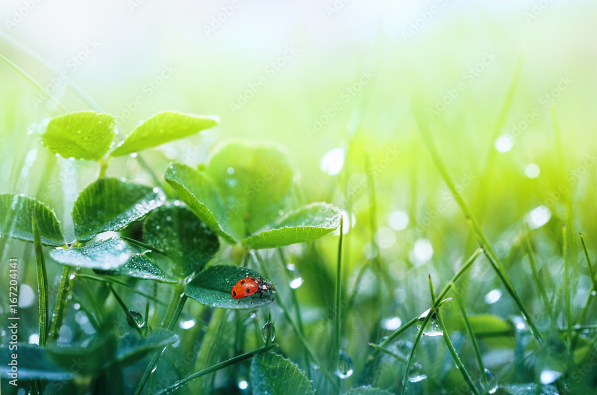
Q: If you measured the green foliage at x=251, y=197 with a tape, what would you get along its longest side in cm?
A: 2.8 centimeters
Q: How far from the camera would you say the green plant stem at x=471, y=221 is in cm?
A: 9.0 centimeters
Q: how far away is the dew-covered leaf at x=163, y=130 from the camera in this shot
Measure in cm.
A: 8.4 centimeters
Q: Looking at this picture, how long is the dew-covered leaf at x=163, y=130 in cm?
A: 1.7 centimeters
